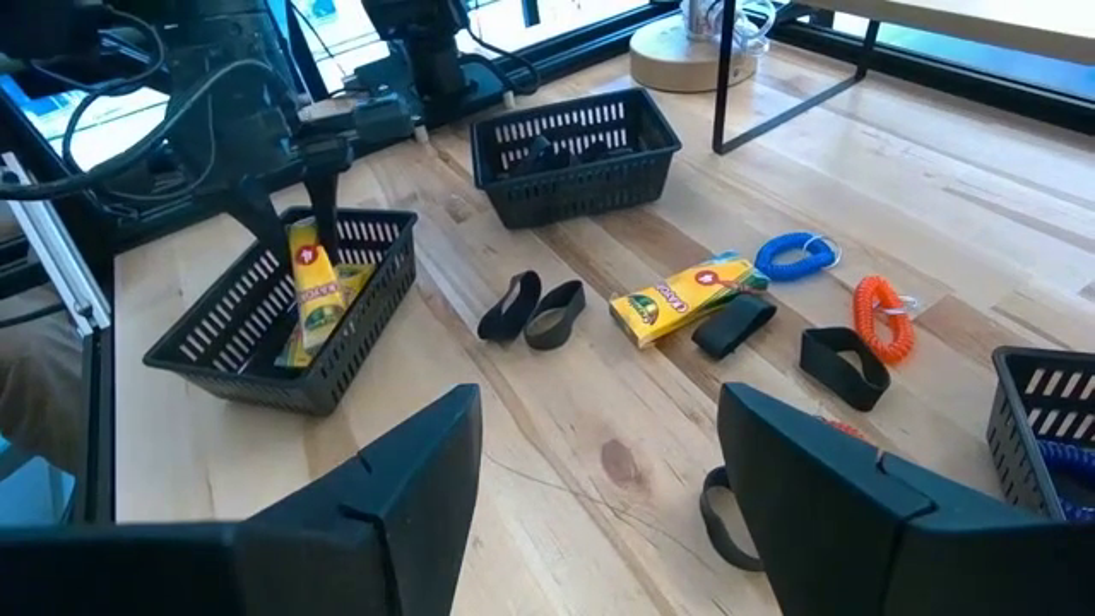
**Question:** Which horizontal direction should the small black basket at (1044,404) be moved so that it is in the centre of the image, not off to one side?
**Answer:** left

**Question:** If the small black basket at (1044,404) were picked up and set down at the yellow packet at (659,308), which way would it have moved across the image: left or right?
**Answer:** left

**Question:** Compared to the orange coil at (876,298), which way vertically is the small black basket at (1044,404) in the image, down or up?
**Answer:** down

